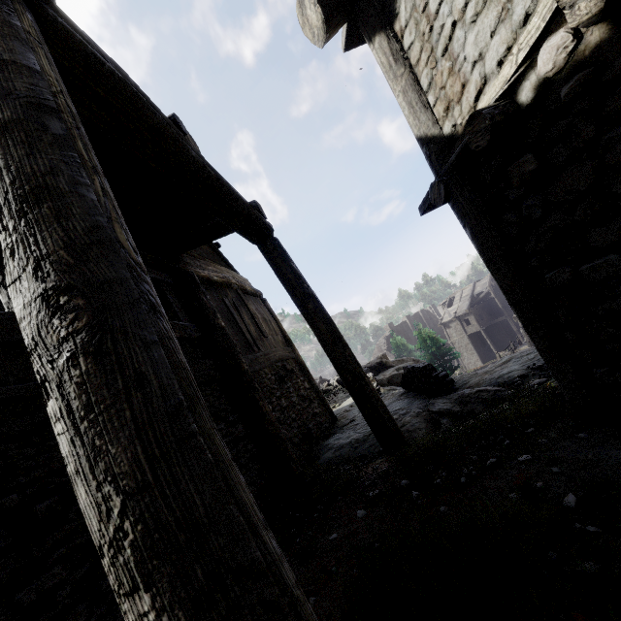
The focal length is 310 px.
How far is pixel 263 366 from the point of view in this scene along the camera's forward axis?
25.2 feet

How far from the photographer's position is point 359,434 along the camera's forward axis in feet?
23.3

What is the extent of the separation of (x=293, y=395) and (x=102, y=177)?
7.84 meters

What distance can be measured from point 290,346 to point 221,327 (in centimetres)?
478

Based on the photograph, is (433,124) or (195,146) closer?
(433,124)

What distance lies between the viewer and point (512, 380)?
6.28 metres

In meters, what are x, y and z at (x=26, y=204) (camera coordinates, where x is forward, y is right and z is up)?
(1.12, -1.02, 0.38)

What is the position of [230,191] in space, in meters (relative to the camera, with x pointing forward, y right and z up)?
(4.39, -1.13, 1.68)

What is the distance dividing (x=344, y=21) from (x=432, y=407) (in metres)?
6.50

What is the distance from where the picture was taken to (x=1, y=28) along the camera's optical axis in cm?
147

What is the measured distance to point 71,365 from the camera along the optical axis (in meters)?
0.94

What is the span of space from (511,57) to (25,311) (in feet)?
11.6

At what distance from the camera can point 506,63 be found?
2523mm

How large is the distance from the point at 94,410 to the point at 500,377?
7492 millimetres

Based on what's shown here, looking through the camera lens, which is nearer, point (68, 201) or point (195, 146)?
point (68, 201)

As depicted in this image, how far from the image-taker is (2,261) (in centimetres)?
339

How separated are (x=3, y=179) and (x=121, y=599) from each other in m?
1.45

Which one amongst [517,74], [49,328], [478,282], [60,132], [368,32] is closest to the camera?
[49,328]

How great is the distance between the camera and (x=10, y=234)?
1.12 m

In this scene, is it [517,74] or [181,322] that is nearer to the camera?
[517,74]

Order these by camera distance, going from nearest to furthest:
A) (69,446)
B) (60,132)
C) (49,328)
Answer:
(69,446) → (49,328) → (60,132)

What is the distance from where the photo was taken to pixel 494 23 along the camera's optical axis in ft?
8.48

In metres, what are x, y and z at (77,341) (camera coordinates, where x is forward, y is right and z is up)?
(0.96, -0.72, -0.09)
